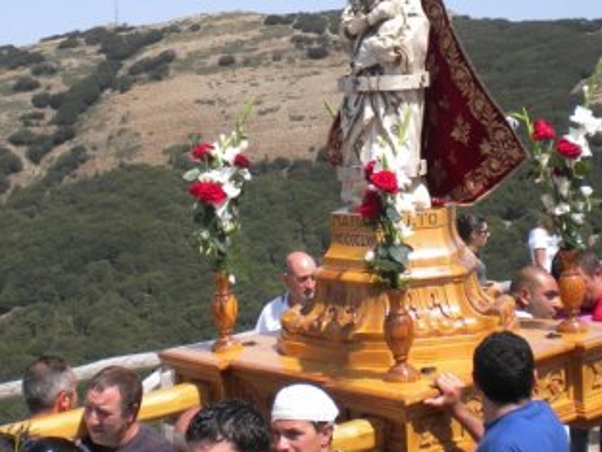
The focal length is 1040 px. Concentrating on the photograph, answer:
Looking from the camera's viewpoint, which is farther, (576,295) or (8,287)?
(8,287)

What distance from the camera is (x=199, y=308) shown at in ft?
65.9

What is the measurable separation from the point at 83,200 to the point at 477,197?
90.5 feet

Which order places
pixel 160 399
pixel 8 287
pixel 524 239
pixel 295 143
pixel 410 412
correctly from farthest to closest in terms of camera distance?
pixel 295 143
pixel 8 287
pixel 524 239
pixel 160 399
pixel 410 412

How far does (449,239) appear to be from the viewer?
216 inches

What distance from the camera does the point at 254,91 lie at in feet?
140

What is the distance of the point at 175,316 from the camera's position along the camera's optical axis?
66.1 ft

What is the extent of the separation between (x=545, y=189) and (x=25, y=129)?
130 feet

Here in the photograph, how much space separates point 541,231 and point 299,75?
3566 cm

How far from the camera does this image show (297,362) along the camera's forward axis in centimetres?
515

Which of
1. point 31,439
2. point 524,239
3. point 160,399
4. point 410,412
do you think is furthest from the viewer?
point 524,239

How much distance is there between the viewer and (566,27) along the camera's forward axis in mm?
46588

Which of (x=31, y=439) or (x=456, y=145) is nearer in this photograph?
(x=31, y=439)

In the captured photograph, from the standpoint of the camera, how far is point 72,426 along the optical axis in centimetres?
437

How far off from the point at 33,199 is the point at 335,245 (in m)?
31.8

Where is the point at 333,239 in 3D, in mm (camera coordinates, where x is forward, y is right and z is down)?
(5482, 172, 72)

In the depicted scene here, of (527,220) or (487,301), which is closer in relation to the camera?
(487,301)

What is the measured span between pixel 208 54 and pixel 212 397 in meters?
45.1

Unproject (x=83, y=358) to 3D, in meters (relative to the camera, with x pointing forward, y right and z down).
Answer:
(19.42, -4.11, 2.51)

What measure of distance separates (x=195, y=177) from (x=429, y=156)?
54.6 inches

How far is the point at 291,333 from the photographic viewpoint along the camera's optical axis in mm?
5448

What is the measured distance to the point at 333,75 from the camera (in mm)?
43250

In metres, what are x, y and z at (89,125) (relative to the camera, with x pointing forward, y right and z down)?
(42.92, -8.75, -4.13)
